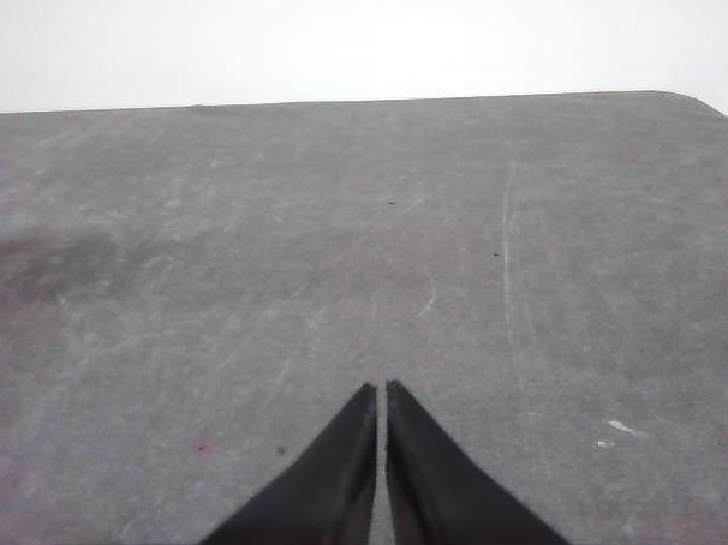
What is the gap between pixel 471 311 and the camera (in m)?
0.329

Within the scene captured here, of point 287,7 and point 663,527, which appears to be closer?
point 663,527

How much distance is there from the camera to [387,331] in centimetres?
31.6

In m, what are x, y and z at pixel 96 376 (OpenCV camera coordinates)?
(-0.143, 0.056, 0.298)

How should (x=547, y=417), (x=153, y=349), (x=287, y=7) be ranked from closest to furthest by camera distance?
1. (x=547, y=417)
2. (x=153, y=349)
3. (x=287, y=7)

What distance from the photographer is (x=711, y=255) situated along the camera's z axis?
1.207 feet

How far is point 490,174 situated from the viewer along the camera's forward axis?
495 millimetres

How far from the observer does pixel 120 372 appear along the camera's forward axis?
298mm

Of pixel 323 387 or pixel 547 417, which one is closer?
pixel 547 417

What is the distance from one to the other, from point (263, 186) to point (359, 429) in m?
0.418

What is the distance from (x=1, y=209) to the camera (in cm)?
47.5

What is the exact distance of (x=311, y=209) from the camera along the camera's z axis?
1.479 feet

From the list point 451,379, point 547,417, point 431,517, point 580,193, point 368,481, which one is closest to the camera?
point 431,517

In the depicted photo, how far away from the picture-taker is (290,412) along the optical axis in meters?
0.269

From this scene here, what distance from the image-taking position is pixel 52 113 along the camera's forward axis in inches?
27.76

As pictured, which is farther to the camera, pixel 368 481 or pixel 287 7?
pixel 287 7

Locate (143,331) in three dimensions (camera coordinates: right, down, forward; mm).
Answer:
(-130, 35, 327)

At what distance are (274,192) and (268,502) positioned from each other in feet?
1.386

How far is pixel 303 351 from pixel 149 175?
1.009 feet

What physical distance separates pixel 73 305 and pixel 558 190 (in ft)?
1.241

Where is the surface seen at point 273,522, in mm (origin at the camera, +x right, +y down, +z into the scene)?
(-12, 33, 72)

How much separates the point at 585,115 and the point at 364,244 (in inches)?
14.66

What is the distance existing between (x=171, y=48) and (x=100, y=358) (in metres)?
0.494
